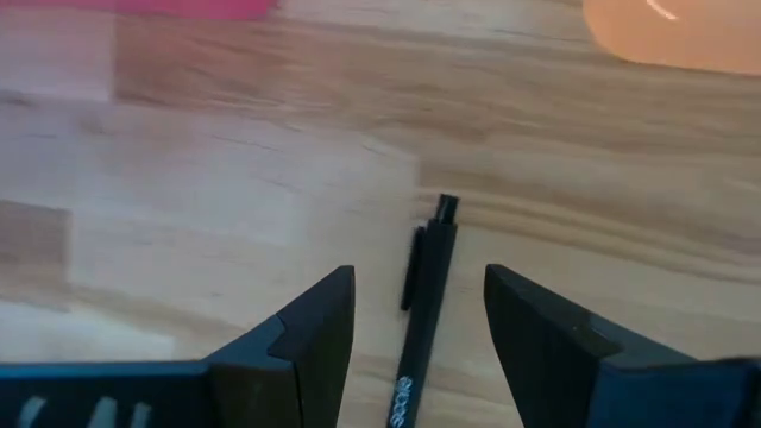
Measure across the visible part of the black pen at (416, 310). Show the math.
True span ≈ 1.2 cm
Endpoints: (402, 308), (437, 315)
Span in pixels = √((437 - 402)² + (315 - 308)²) = 36 px
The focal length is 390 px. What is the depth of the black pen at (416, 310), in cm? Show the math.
Distance = focal length × true span / span in pixels = 390 × 1.2 / 36 = 13.0 cm
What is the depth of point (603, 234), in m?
0.125
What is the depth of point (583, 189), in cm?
12.4
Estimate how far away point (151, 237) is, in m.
0.149
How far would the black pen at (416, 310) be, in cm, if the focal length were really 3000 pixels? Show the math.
Distance = focal length × true span / span in pixels = 3000 × 1.2 / 36 = 100.0 cm
